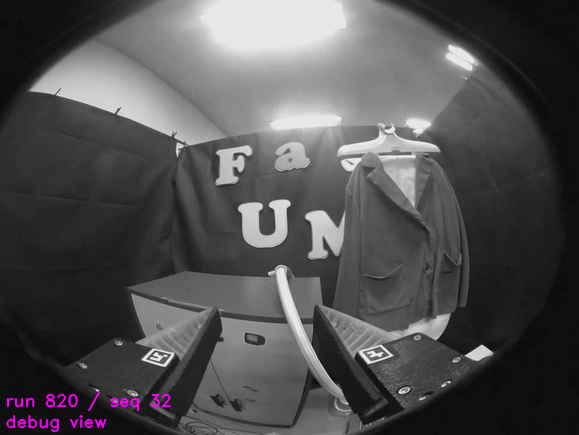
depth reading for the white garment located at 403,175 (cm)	51.8
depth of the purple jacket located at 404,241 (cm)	47.4
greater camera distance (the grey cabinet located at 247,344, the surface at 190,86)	surface at 190,86
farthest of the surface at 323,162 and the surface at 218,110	surface at 218,110
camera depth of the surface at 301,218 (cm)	110.1
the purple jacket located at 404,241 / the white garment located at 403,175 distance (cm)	22.5
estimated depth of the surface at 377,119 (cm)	257.4
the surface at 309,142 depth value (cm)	120.7
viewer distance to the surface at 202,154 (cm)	118.4
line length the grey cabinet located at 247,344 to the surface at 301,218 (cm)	85.1
